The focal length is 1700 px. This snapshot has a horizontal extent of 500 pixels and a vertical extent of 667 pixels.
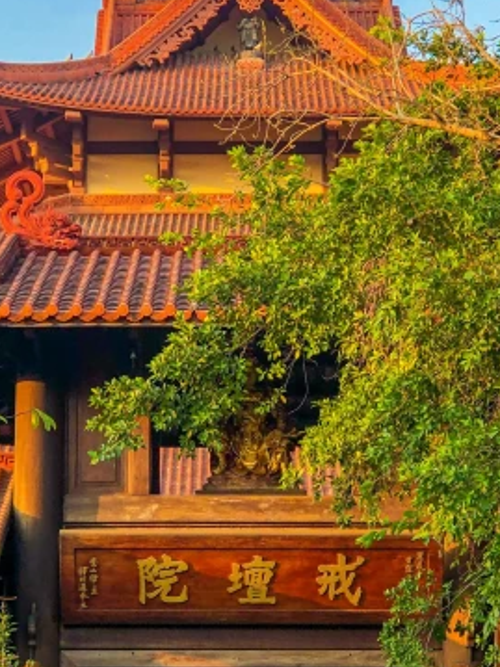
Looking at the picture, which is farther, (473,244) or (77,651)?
(77,651)

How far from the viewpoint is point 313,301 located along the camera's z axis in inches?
369

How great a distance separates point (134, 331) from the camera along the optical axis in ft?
36.7

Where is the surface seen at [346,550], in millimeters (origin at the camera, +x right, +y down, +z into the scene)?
(626, 1408, 11009)

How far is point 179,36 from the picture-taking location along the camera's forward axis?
15.9 metres

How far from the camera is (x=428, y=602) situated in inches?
353

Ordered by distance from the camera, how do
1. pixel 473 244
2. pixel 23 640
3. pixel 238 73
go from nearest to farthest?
pixel 473 244, pixel 23 640, pixel 238 73

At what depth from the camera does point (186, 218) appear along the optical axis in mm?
14918

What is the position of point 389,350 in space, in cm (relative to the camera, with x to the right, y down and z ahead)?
(74, 9, 899)

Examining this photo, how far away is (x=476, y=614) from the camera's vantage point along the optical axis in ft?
28.7

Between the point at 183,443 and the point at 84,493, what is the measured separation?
133cm

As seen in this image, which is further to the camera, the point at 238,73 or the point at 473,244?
the point at 238,73

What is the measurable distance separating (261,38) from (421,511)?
27.2 ft

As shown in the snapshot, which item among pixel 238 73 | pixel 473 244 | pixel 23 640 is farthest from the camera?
pixel 238 73

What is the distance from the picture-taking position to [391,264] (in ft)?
28.6

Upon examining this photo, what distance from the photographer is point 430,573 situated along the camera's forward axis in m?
10.3

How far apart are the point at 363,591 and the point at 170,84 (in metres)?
6.14

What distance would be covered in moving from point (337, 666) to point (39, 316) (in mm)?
2967

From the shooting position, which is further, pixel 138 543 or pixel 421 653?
pixel 138 543

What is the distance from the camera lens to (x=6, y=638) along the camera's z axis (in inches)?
406

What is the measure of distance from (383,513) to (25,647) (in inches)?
97.0

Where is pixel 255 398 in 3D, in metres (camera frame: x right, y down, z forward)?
(0.04, 0.42, 10.95)

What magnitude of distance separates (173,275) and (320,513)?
6.15ft
